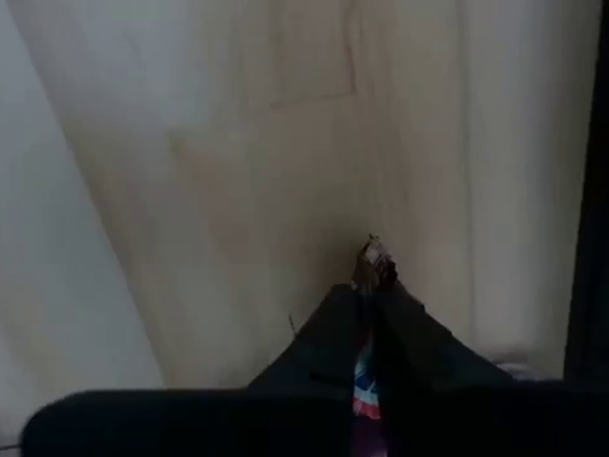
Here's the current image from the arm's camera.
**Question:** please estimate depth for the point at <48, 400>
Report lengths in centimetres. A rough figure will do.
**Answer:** 12 cm

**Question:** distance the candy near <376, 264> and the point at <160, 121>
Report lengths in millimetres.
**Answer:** 63 mm

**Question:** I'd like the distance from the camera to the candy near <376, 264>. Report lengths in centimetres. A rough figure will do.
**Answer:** 11 cm

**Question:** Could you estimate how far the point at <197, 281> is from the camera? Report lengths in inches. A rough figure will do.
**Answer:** 4 in

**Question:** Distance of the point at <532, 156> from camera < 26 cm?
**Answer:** yep

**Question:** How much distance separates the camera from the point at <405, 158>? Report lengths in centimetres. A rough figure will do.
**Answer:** 11 cm

